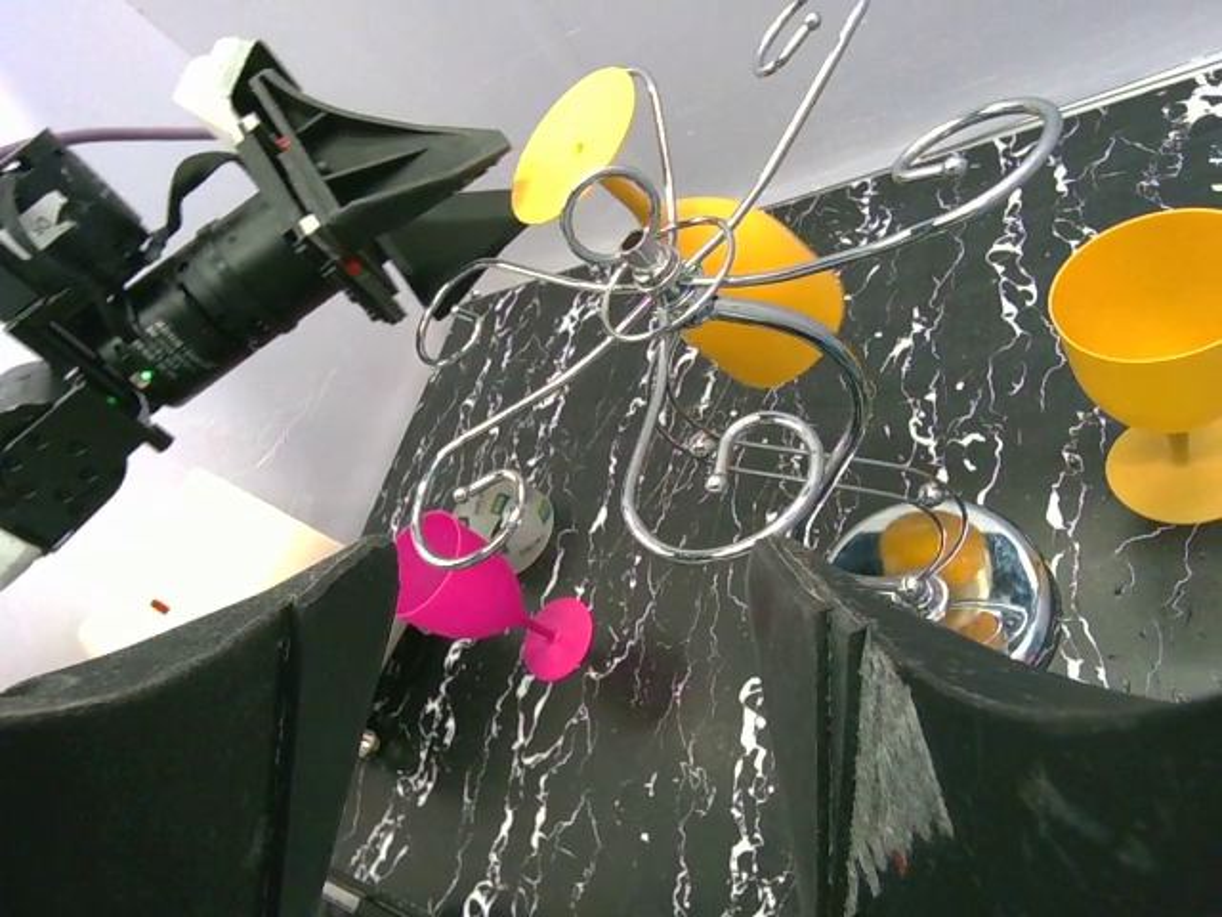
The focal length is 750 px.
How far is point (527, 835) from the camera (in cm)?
56.7
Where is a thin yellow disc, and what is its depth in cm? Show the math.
Location: (579, 134)
Endpoints: (512, 205), (633, 80)
Size in pixels = √((633 − 512)² + (205 − 80)²) = 174 px
True size ≈ 7.7 cm
Depth = focal length × true size / size in pixels = 750 × 7.7 / 174 = 33.2 cm
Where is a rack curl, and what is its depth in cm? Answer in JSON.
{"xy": [676, 295], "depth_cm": 26.5}
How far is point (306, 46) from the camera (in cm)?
79.4
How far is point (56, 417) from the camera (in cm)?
31.2
